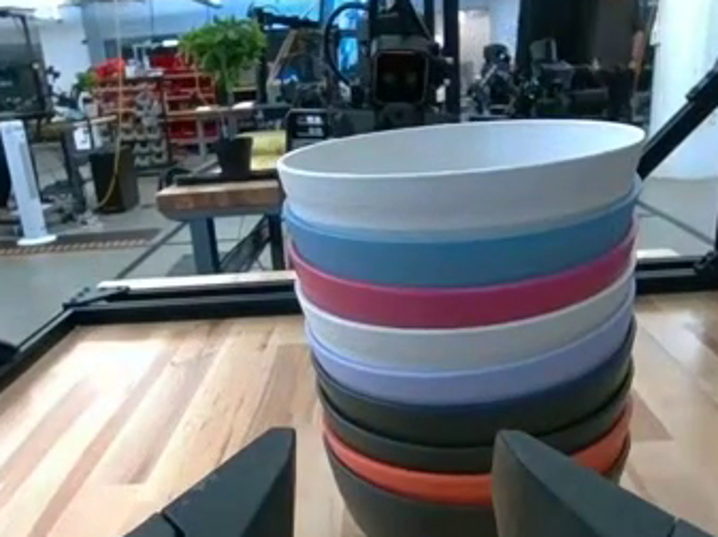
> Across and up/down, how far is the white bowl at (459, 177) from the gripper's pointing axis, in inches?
right by 1.1 in and up by 1.1 in
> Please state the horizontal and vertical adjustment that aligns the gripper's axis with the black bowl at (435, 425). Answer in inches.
right by 1.0 in and down by 2.7 in
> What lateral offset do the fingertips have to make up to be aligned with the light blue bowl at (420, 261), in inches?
right by 0.7 in
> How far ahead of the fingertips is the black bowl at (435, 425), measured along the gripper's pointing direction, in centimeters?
approx. 14.9 cm
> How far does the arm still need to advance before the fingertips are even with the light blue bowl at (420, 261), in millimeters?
approx. 145 mm
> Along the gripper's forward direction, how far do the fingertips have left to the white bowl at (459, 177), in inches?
approx. 5.5 in
